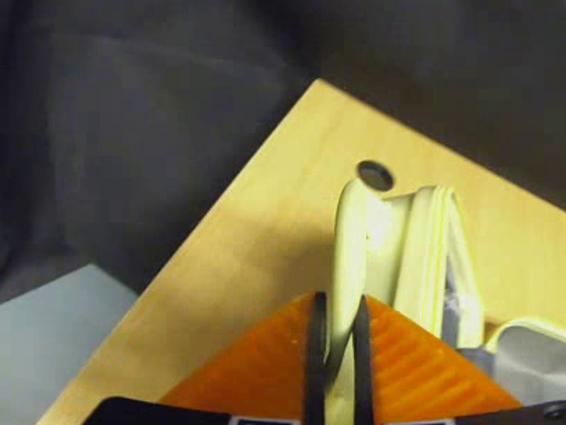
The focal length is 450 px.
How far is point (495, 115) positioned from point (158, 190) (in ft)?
1.982

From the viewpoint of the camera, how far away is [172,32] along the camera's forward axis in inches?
24.49

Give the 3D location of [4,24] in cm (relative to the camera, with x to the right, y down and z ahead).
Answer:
(-38.1, -24.6, 45.5)

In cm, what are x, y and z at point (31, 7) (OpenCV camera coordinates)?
(-35.9, -28.4, 47.7)

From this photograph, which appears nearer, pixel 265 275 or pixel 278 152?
pixel 265 275

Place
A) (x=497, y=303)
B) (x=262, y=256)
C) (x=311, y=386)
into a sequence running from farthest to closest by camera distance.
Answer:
(x=497, y=303) → (x=262, y=256) → (x=311, y=386)

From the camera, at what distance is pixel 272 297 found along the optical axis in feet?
1.375

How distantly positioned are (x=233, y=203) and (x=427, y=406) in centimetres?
40.1

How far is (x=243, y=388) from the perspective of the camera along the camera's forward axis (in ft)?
0.329

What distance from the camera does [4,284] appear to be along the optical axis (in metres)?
0.862

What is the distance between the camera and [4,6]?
0.432 metres

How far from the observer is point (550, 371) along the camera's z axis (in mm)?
445

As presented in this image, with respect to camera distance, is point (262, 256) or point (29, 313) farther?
point (29, 313)

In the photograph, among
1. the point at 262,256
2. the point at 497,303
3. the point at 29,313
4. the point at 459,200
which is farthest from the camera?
the point at 29,313

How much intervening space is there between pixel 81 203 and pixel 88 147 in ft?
0.517

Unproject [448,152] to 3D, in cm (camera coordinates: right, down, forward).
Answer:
(26.9, -10.5, 67.9)

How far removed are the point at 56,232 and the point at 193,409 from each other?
36.76 inches

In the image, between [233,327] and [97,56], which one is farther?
[97,56]

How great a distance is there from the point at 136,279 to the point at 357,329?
0.970m

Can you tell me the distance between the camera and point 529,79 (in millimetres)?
497

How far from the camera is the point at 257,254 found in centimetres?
44.5

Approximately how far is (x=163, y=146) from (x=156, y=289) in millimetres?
443

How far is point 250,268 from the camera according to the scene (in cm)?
43.1
